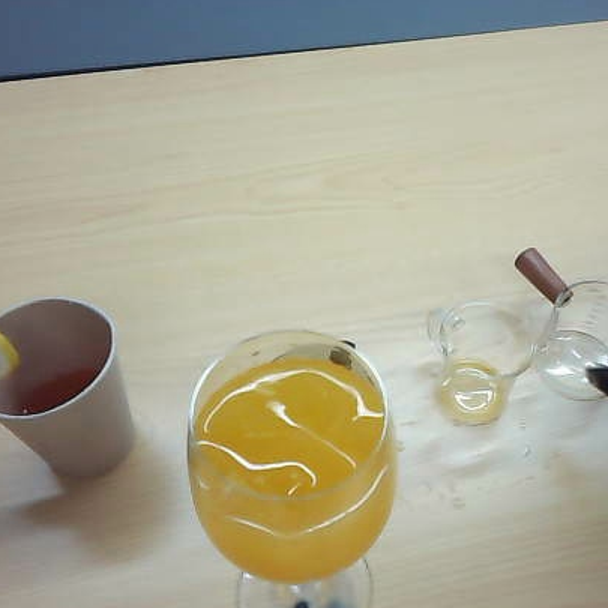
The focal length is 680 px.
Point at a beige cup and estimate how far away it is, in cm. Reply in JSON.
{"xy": [60, 362], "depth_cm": 40.1}
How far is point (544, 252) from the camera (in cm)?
54.8
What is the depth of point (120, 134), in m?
0.597
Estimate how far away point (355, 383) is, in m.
0.238
